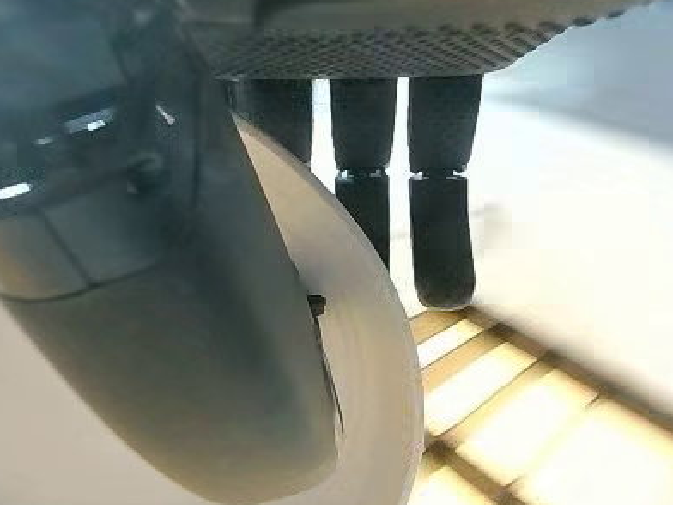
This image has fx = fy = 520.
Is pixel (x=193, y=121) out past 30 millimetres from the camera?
yes
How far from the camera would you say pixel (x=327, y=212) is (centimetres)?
approx. 10.0 centimetres
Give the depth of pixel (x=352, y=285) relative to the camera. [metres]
approx. 0.108 metres
